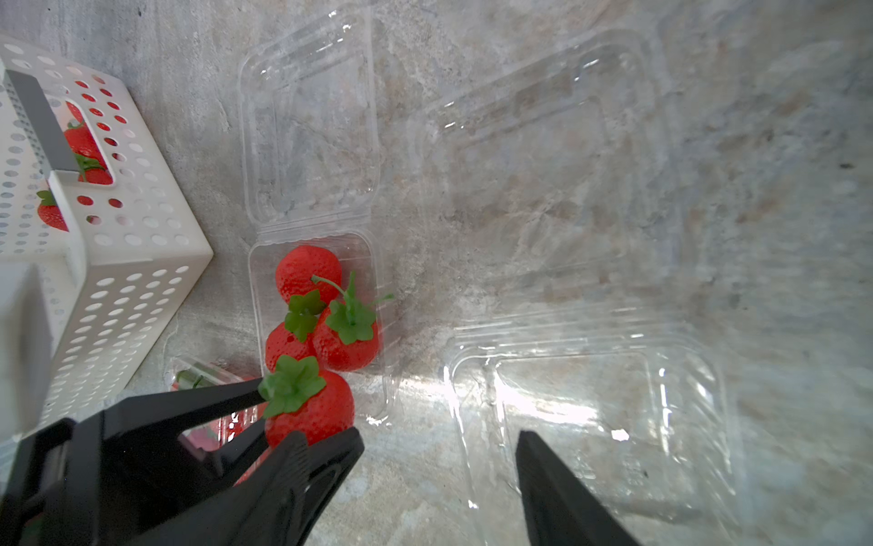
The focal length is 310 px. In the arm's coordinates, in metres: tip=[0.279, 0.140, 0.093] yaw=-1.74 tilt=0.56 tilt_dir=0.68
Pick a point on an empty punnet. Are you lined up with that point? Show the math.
Empty punnet: pixel (590, 410)
Spot straight below the gripper: (483, 356)
Offset right in the picture: about 0.054 m
Offset up in the picture: about -0.017 m
Picture right, in the arm's axes = (cos(yaw), sin(yaw)) = (cos(-1.74), sin(-1.74)) = (-0.168, -0.986)
Picture up, in the arm's axes = (-sin(yaw), cos(yaw)) = (0.986, -0.168)
Move = offset right * picture right + offset up * picture up = 0.054 * (-0.168, -0.986) + (-0.017) * (0.986, -0.168) = (-0.026, -0.050) m
Target = tip + move = (0.279, 0.140) + (-0.026, -0.050) = (0.253, 0.090) m
Length of the move = sqrt((-0.026)^2 + (-0.050)^2) = 0.056 m
Lined up (within 0.02 m)? 0.056 >= 0.02, so no
